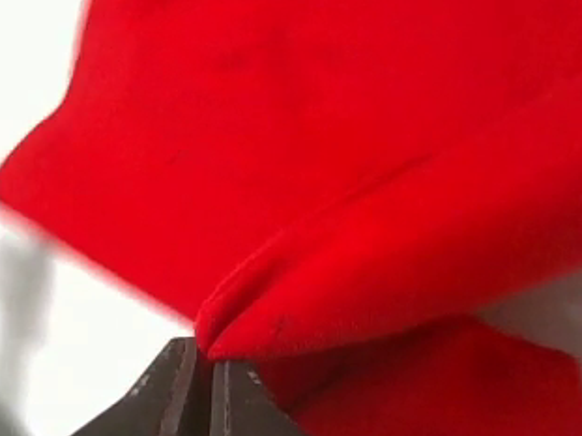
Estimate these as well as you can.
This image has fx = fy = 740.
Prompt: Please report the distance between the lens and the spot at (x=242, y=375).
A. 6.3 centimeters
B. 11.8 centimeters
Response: B. 11.8 centimeters

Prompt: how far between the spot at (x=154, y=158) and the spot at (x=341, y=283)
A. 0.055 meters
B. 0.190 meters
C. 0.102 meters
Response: B. 0.190 meters

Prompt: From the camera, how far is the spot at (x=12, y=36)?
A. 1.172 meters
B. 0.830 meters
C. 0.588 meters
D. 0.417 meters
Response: C. 0.588 meters

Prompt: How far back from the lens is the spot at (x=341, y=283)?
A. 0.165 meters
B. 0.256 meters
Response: A. 0.165 meters

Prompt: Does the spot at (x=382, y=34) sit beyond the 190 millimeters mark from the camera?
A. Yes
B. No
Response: A. Yes

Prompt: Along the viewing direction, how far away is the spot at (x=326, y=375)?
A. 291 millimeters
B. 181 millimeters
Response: B. 181 millimeters

